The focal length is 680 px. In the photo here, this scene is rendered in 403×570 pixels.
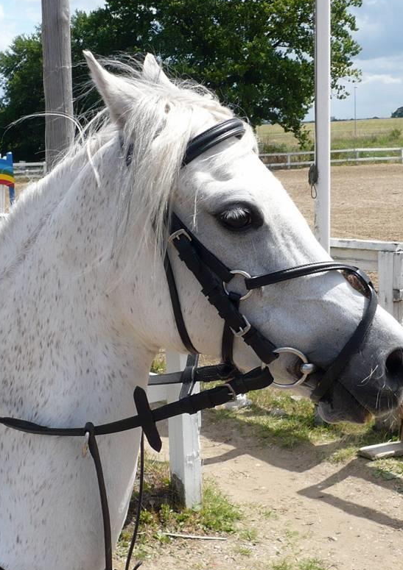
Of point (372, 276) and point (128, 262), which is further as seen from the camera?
point (372, 276)

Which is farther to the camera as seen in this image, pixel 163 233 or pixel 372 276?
pixel 372 276

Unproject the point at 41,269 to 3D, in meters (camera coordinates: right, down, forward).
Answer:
(-0.46, -0.04, 1.94)

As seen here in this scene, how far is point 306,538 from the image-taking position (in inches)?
171

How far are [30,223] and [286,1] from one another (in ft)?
103

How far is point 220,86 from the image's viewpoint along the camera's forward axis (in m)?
28.3

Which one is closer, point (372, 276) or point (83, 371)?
point (83, 371)

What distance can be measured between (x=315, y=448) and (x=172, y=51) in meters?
25.5

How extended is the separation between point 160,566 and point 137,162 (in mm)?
2967

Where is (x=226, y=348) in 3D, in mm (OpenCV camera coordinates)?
(67, 172, 1823)

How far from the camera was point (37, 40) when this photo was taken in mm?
40097

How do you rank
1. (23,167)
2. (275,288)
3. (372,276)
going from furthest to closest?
(23,167), (372,276), (275,288)

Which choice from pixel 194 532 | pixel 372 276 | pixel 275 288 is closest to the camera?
pixel 275 288

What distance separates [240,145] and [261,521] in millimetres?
3306

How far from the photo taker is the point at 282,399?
6.60 meters

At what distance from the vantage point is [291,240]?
1.80m

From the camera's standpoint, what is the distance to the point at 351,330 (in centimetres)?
174

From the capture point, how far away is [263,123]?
31.3 metres

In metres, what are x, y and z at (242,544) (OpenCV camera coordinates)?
(0.26, 1.64, 4.24)

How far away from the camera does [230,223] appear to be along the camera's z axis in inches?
69.6

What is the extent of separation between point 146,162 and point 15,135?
108ft

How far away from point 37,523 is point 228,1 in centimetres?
3210

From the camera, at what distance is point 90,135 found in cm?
200
